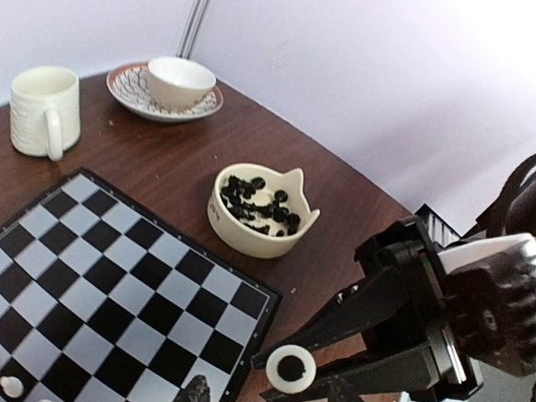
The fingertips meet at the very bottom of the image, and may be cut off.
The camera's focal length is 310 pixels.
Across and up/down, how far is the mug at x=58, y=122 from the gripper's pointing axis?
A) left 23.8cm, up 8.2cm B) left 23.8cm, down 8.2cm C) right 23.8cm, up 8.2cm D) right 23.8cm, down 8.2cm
A

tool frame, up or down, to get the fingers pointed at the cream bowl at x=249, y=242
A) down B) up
A

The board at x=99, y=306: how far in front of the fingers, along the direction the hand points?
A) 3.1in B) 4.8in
B

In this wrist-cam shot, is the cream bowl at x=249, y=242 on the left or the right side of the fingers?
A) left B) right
A

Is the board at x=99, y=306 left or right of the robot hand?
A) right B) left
B

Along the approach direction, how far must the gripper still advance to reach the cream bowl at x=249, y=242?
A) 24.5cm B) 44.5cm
A

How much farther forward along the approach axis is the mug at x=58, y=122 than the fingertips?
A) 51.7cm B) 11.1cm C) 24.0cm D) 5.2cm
C

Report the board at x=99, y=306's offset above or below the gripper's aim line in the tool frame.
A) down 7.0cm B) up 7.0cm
A

